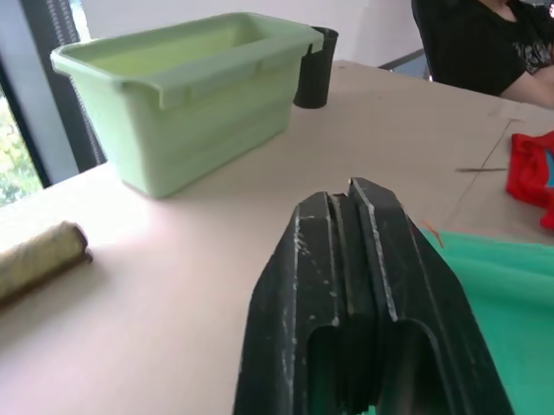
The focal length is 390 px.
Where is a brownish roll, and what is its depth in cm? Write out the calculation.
Location: (34, 261)
Edge pixels: (22, 243), (43, 283)
Size in pixels = √((43 - 22)² + (283 - 243)²) = 45 px
True size ≈ 3.8 cm
Depth = focal length × true size / size in pixels = 390 × 3.8 / 45 = 32.9 cm
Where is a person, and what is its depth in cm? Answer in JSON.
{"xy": [503, 27], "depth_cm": 96.1}
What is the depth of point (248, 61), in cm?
40.2
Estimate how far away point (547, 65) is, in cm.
100.2
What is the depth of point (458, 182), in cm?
48.1
